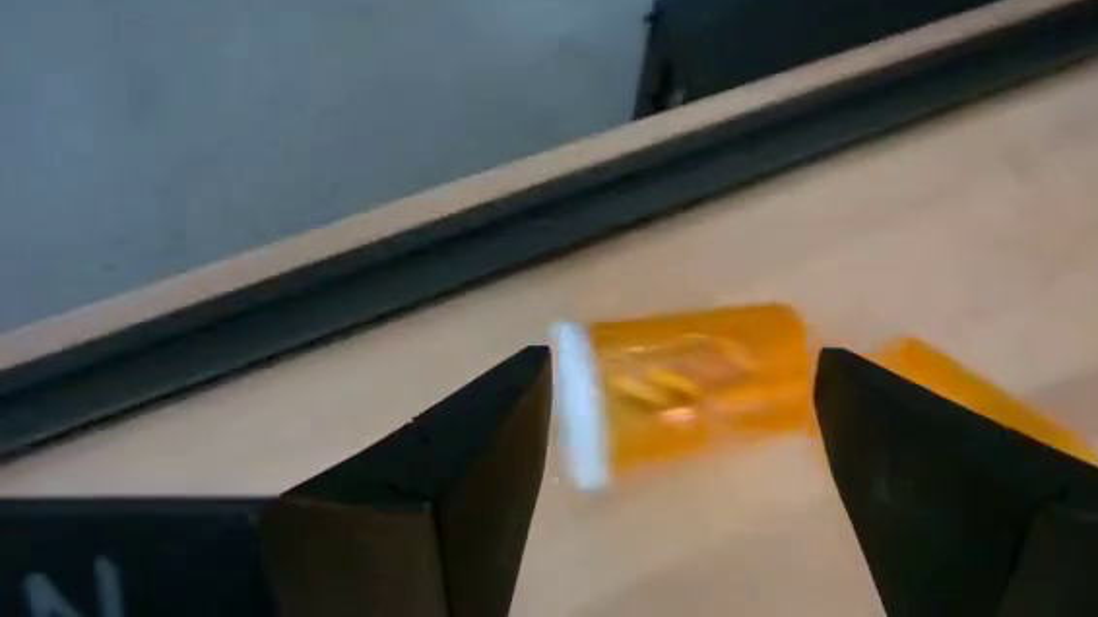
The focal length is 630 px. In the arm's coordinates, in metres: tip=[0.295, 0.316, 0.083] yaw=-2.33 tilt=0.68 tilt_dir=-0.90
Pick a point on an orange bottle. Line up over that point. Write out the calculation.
Orange bottle: at (683, 385)
Spot straight below the gripper: (647, 412)
Error right in the image ≈ 0.009 m
Error up in the image ≈ 0.008 m
Image right, in the arm's axes = (cos(yaw), sin(yaw)) = (cos(-2.33), sin(-2.33)) = (-0.688, -0.725)
Image up, in the arm's axes = (-sin(yaw), cos(yaw)) = (0.725, -0.688)
Move = error right × image right + error up × image up = 0.009 × (-0.688, -0.725) + 0.008 × (0.725, -0.688) = (0.000, -0.012) m
Goal = tip + move = (0.295, 0.316) + (0.000, -0.012) = (0.295, 0.304) m
Length of the move = √(0.000² + (-0.012)²) = 0.012 m
Already lined up (within 0.02 m)? 0.012 < 0.02, so yes
